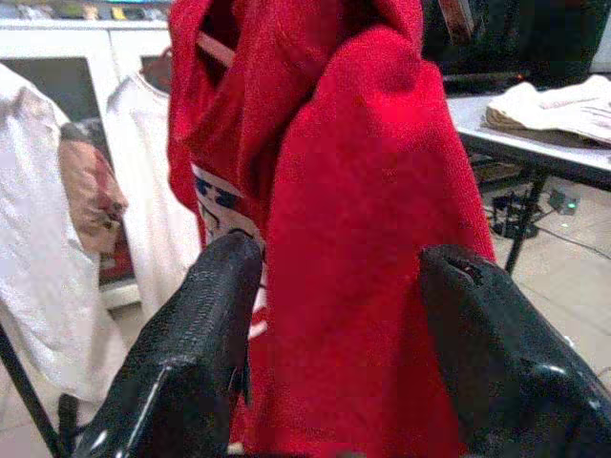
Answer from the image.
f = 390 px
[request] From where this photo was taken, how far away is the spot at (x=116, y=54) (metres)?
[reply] 0.837
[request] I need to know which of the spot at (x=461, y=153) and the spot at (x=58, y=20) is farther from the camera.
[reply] spot at (x=58, y=20)
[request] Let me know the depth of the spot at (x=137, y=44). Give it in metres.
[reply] 0.835
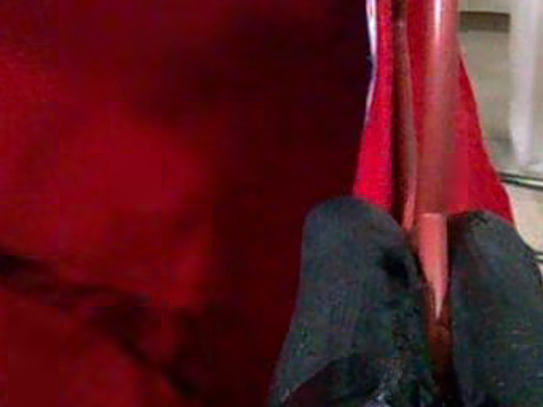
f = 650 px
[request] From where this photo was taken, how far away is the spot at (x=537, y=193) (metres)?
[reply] 0.921
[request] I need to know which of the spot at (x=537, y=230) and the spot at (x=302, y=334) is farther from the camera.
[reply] spot at (x=537, y=230)
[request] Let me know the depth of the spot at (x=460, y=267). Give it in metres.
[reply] 0.078
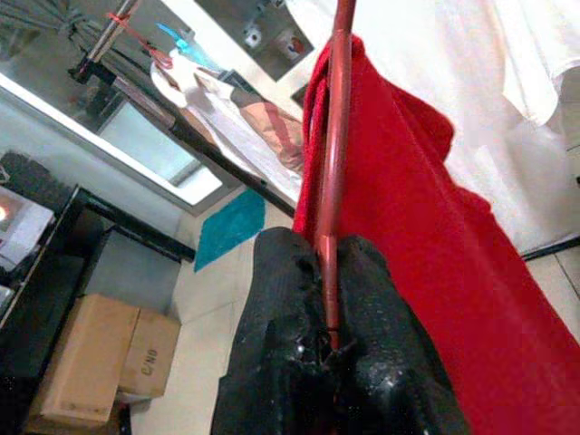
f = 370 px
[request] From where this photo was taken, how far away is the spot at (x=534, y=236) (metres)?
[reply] 0.726
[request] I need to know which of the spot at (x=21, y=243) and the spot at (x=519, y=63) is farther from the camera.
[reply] spot at (x=21, y=243)
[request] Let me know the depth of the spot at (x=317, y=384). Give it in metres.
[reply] 0.057
